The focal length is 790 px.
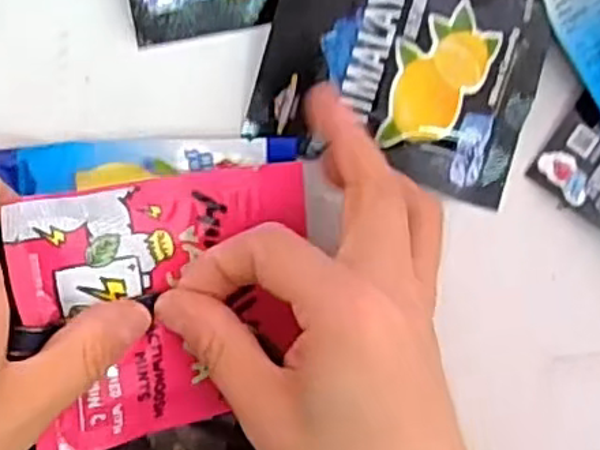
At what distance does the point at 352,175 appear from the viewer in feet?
0.88

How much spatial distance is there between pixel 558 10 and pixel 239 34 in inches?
4.85

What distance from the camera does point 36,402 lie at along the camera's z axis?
0.22m

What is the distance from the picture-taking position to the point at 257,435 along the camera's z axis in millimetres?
239

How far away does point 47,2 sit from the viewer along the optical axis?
0.29 m

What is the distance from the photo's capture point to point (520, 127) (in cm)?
31.9

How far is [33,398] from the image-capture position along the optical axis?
21.9cm

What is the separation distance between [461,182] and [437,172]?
11 mm

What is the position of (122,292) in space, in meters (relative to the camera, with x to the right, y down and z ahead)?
(-0.058, 0.022, 0.256)

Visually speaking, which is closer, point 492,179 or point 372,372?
point 372,372

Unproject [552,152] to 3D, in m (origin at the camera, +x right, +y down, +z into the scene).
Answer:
(0.100, -0.028, 0.324)

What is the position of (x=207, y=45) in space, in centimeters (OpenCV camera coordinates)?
(-3.5, -6.6, 29.8)

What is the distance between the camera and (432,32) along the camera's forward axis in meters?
0.30

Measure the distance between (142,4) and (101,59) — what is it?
0.03 m

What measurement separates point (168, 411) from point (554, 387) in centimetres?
16.0

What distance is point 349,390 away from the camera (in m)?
0.22

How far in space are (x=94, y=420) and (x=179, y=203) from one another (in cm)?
7.8

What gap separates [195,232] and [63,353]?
0.07 meters

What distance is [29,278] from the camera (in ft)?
0.80
